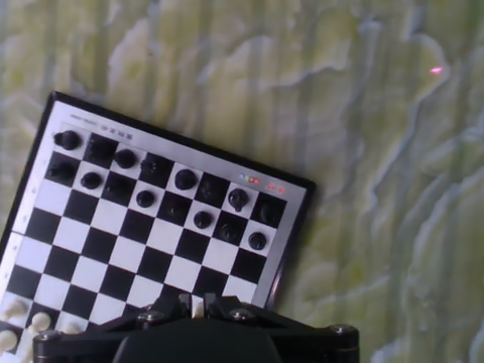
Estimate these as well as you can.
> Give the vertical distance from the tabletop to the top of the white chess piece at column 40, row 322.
It reaches 2.3 cm.
